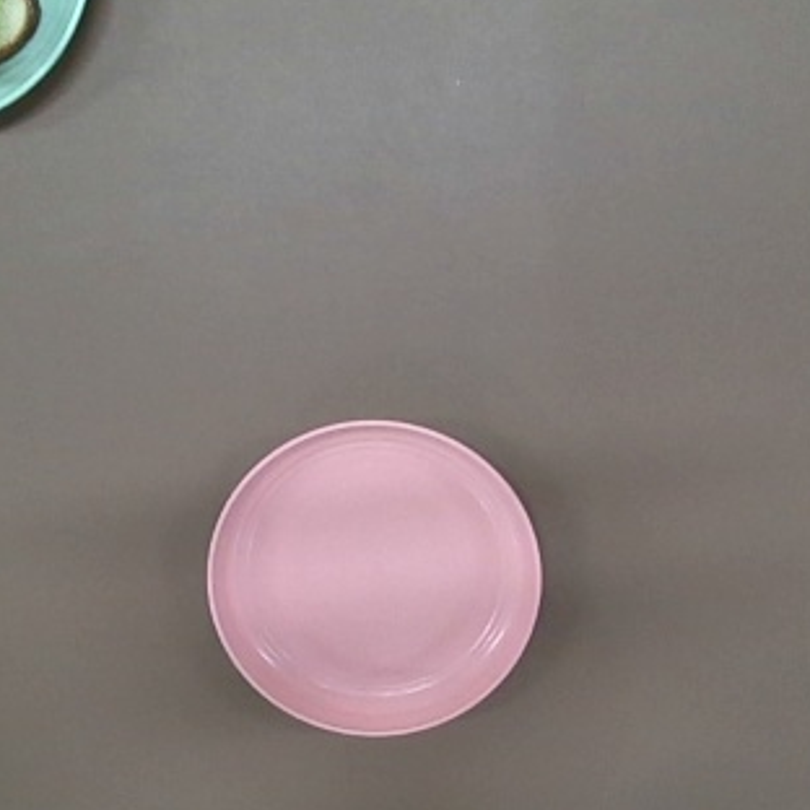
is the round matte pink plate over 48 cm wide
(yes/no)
No
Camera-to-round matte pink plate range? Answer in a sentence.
The round matte pink plate sits about 61.7 cm away.
